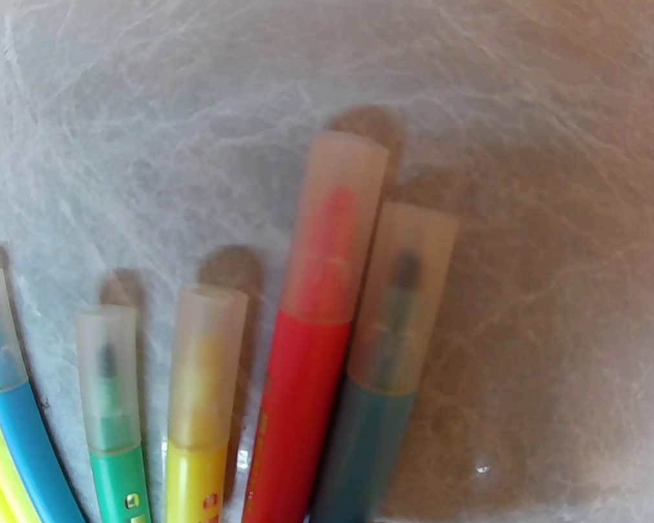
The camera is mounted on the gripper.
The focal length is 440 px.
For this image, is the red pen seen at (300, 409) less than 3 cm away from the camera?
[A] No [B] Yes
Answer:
[A] No
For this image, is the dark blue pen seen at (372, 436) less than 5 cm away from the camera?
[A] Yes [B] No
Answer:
[B] No
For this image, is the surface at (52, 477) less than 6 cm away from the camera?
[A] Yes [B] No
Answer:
[B] No
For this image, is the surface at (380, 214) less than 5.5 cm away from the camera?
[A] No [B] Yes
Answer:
[A] No
